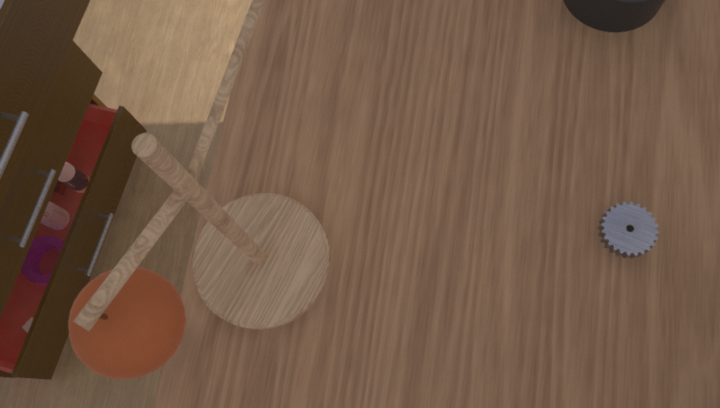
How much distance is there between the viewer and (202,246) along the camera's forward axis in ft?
1.84

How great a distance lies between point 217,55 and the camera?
1.69 metres

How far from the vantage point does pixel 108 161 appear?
1479 millimetres

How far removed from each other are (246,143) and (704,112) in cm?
42.0

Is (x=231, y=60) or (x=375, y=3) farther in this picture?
(x=375, y=3)

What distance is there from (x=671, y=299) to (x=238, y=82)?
17.14 inches

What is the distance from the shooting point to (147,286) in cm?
37.0

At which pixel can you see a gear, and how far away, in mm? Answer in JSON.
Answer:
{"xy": [635, 225], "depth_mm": 539}

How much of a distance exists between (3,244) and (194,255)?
76.6 centimetres

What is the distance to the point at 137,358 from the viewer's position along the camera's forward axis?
361mm

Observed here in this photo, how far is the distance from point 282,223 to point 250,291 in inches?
2.55

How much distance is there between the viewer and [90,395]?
1448 mm

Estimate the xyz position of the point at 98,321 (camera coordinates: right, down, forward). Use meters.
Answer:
(-0.145, 0.065, 0.354)

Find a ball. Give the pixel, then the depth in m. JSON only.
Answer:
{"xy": [130, 326], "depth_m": 0.355}

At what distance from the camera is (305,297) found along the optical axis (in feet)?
1.77

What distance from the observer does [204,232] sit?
0.56 m

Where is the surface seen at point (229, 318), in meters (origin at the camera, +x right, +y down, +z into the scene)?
(-0.110, 0.096, 0.539)

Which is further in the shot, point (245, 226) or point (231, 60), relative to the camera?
point (245, 226)
